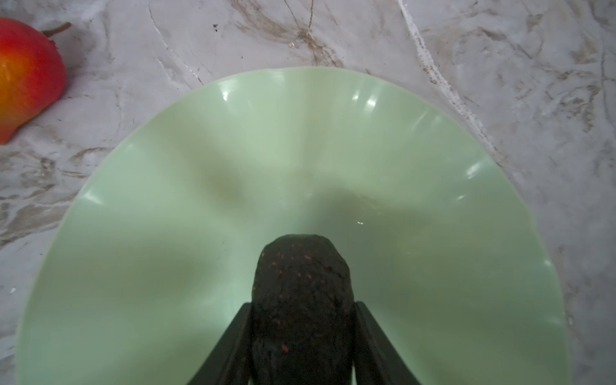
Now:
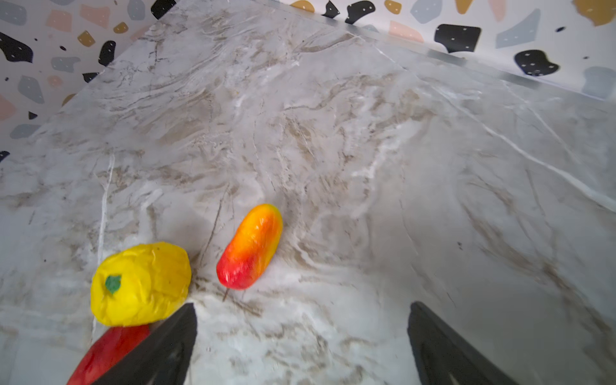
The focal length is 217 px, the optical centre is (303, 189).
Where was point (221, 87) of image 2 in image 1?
out of view
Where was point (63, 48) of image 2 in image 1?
out of view
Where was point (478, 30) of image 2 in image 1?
out of view
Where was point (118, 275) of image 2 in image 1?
out of view
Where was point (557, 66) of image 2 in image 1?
out of view
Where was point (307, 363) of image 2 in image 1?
[30, 189]
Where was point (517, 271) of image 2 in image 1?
[272, 41]
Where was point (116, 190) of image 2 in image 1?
out of view
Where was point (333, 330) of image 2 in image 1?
[62, 148]
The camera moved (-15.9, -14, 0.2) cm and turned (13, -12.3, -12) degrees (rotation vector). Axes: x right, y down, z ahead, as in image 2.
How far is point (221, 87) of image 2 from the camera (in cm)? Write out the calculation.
In image 1: out of view, so can't triangulate
Estimated depth ≈ 32.1 cm
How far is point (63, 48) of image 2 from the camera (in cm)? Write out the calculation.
In image 1: out of view, so can't triangulate
Estimated depth ≈ 36.6 cm
